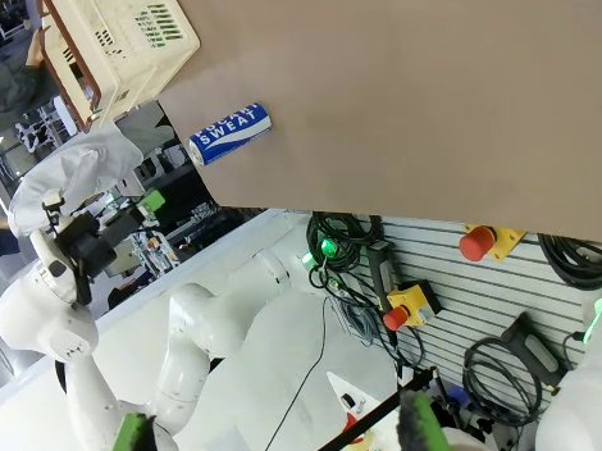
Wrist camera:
(1) Okay, and how long is the blue can? Roughly is fine. Say it as you would aloud.
Solution: Five inches
